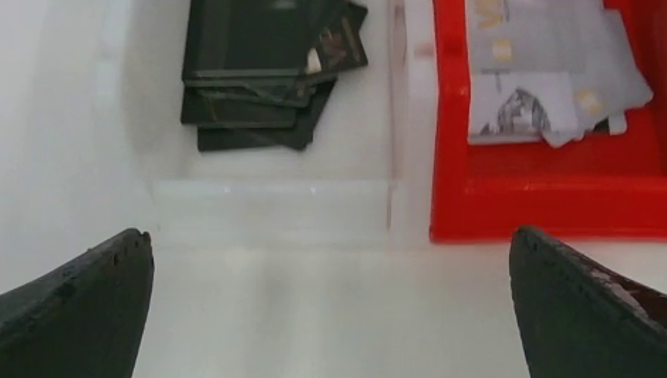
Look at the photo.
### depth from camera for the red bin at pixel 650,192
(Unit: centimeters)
22.8

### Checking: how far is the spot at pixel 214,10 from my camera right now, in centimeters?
29.5

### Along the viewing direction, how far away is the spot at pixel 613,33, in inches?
11.4

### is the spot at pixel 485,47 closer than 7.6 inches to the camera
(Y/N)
N

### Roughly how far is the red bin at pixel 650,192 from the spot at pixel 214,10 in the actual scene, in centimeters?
20.8

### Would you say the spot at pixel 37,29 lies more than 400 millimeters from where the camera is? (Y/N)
N

